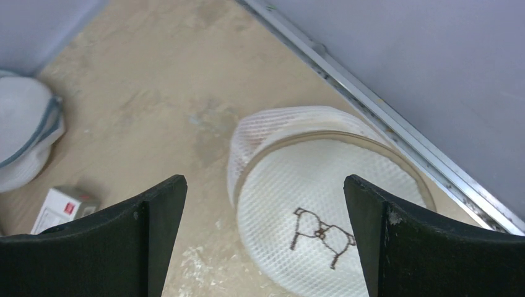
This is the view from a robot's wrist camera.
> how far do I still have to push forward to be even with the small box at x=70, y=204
The fingertips would draw even with the small box after a forward move of 3.1 in.
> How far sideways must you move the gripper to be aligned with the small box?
The lateral offset of the small box from the gripper fingertips is 9.8 in left.
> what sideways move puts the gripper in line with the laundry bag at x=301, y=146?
Measured sideways from the fingers, the position of the laundry bag at x=301, y=146 is 1.1 in right.
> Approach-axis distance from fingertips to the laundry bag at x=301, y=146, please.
The along-axis distance from the fingertips to the laundry bag at x=301, y=146 works out to 2.2 in.
